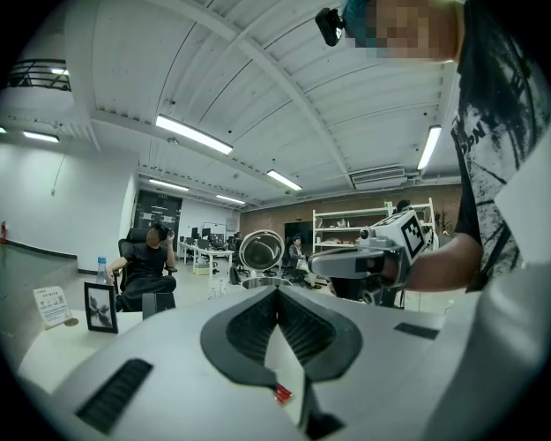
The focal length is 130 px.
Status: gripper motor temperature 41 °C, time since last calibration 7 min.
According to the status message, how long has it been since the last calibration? It has been 7 minutes since the last calibration.
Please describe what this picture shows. A wide-angle view from a gripper shows its dark jaws in front of an office-like room, with a person standing close by on the right and another seated on the left.
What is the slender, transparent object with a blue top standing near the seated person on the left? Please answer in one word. Bottle
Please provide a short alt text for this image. Fisheye view past a gripper's dark jaws into a bright indoor workspace with people.
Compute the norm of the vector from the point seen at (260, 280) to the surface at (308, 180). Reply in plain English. The 3D distance between the point seen at (260, 280) and the surface at (308, 180) comes to 3.85 m.
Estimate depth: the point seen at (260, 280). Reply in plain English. The photo places the point seen at (260, 280) at a depth of 0.36 m.
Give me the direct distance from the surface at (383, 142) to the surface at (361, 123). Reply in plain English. Between the surface at (383, 142) and the surface at (361, 123), the distance is 0.72 m.
